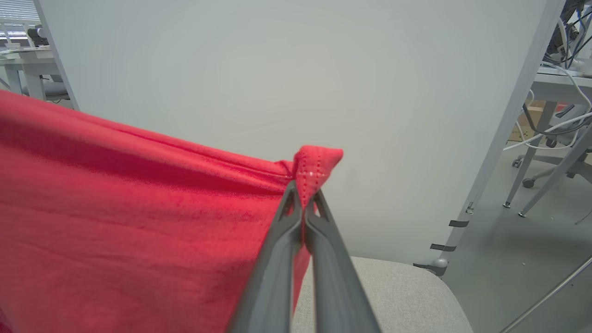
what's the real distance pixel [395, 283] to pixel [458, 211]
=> 27.8 cm
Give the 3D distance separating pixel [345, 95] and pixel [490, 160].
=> 35.9 cm
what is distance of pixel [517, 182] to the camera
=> 148.7 cm
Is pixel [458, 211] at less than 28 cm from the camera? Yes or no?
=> no
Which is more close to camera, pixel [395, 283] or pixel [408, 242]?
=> pixel [395, 283]
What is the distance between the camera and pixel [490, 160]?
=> 49.8 cm
